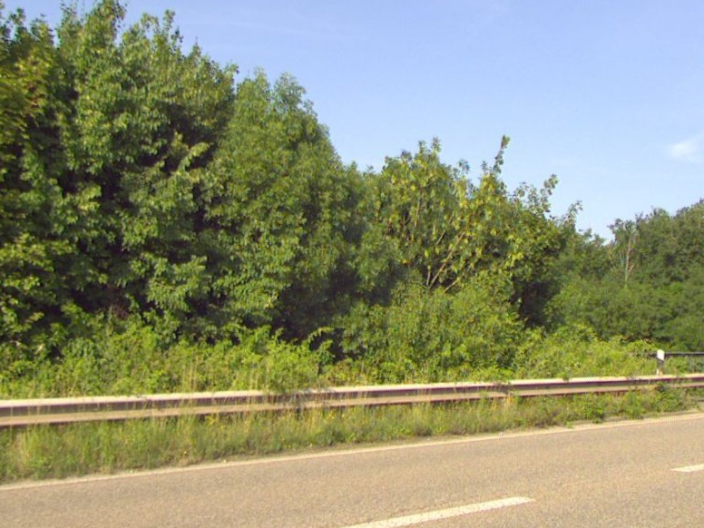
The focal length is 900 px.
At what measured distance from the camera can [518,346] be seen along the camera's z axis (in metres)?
18.8

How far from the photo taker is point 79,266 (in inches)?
509

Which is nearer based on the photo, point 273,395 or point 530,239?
point 273,395

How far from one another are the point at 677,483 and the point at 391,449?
358 cm

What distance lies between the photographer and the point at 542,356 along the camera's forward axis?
17.4m

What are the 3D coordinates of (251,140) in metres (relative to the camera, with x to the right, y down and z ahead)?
(-1.70, -1.99, 15.21)

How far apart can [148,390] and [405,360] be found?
5867 millimetres

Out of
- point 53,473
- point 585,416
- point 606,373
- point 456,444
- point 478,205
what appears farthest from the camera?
point 478,205

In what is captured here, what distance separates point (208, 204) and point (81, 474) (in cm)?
677

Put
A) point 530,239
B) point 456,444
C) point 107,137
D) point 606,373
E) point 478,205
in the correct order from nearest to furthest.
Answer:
point 456,444 < point 107,137 < point 606,373 < point 478,205 < point 530,239

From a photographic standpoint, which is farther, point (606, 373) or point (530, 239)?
point (530, 239)

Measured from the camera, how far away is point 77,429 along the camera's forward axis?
10008 mm

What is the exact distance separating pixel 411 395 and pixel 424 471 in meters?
4.24

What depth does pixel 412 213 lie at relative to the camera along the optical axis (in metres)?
20.4

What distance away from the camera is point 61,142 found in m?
13.4

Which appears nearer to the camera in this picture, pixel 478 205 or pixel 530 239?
pixel 478 205

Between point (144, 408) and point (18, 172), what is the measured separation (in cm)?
410

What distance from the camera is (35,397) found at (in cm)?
1072

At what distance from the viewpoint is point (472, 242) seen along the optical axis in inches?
805

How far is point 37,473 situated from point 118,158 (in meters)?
6.79

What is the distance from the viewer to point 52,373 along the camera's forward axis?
38.1 feet

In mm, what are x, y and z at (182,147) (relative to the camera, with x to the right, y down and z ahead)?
(-2823, -1852, 14928)

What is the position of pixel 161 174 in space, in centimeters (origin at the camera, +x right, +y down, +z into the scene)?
(-311, -140, 1465)
